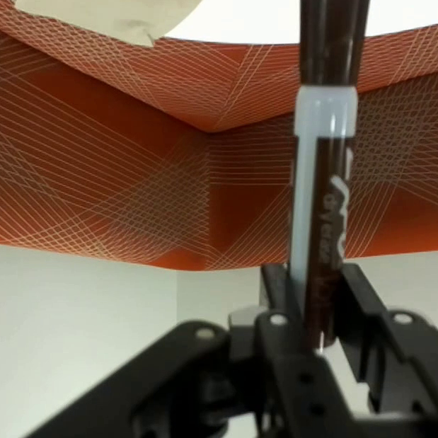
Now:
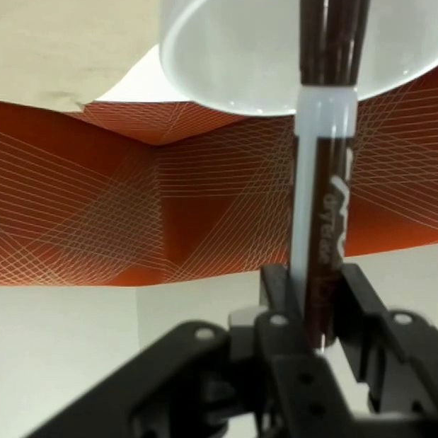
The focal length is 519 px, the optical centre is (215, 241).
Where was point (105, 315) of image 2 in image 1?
[145, 297]
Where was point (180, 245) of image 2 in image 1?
[224, 232]
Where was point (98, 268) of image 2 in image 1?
[144, 245]
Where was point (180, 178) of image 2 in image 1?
[230, 165]
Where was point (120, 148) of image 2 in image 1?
[175, 131]
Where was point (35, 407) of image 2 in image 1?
[72, 378]
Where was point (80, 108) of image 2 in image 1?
[150, 43]
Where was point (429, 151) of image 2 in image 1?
out of view
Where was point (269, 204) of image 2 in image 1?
hidden
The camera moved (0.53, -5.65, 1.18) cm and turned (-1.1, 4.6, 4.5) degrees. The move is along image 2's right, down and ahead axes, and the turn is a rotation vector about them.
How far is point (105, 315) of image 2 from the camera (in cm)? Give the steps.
Same point in image 1: (145, 297)
Lens distortion: small
Corrected for the turn = (145, 297) rotated by (1.1, -4.6, -4.5) degrees = (107, 295)
Shift in y = 295 - 315 = -20 px
Pixels from centre = 295 - 241 = 54 px
Depth = (focal length * move down - pixels from centre * move ahead) / shift = (519 * (-5.65) - 54 * 1.18) / (-20) = (-2932.35 - 63.72) / (-20) = -2996.07 / (-20) = 149.8 cm
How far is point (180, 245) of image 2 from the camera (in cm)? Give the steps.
Same point in image 1: (224, 232)
Lens distortion: small
Corrected for the turn = (224, 232) rotated by (1.1, -4.6, -4.5) degrees = (181, 223)
Shift in y = 223 - 245 = -22 px
Pixels from centre = 223 - 241 = -18 px
Depth = (focal length * move down - pixels from centre * move ahead) / shift = (519 * (-5.65) - (-18) * 1.18) / (-22) = (-2932.35 - (-21.24)) / (-22) = -2911.11 / (-22) = 132.3 cm
